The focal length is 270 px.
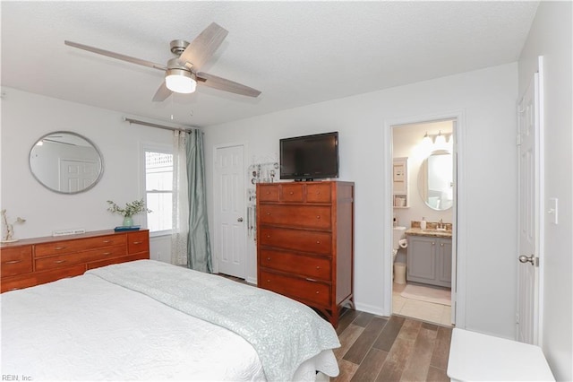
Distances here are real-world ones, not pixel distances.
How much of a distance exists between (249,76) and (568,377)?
2876 millimetres

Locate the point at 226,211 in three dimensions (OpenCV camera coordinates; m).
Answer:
(-1.01, 0.34, 4.55)

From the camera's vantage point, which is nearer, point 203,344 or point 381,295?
point 203,344

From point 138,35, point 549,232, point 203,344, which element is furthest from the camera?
point 138,35

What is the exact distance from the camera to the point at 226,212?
4.56m

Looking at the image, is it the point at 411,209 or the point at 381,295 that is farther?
the point at 411,209

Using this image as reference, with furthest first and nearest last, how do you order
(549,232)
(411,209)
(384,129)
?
(411,209)
(384,129)
(549,232)

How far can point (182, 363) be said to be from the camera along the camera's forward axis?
1095 mm

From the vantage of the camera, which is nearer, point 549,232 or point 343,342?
point 549,232

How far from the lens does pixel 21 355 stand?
1145 millimetres

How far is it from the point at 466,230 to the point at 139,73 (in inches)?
137

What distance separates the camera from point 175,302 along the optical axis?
162cm

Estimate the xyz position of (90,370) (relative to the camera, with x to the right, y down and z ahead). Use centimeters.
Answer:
(-75, 69, 105)

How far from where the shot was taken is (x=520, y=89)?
229cm

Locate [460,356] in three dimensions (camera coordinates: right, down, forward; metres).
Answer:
(0.83, 0.79, 1.30)

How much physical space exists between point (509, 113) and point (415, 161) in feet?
6.39

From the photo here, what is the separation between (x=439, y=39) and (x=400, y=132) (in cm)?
250

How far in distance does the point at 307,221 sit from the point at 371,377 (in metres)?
1.47

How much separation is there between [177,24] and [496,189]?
2.96 metres

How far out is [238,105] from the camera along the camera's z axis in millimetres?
3588

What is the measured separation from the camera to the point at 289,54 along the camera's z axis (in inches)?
88.7

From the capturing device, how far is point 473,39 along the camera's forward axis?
2.05 meters

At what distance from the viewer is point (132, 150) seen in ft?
13.1
